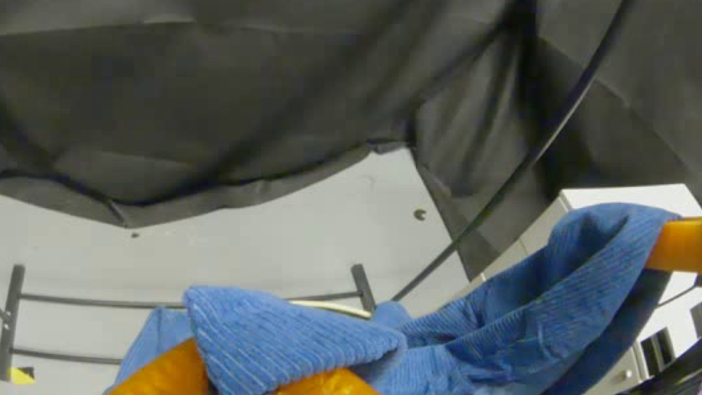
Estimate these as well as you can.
is the spot at (534, 102) behind the spot at (244, 9) depth-wise
Answer:
Yes.
is the spot at (482, 1) behind the spot at (45, 143) depth-wise
Answer:
Yes.
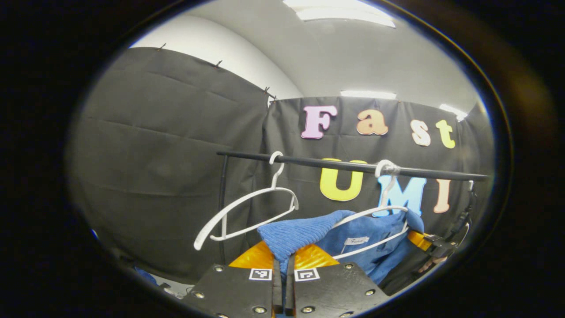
is the black rail at (335, 164) behind the blue ribbed sweater at (304, 232) depth-wise
Answer:
Yes.
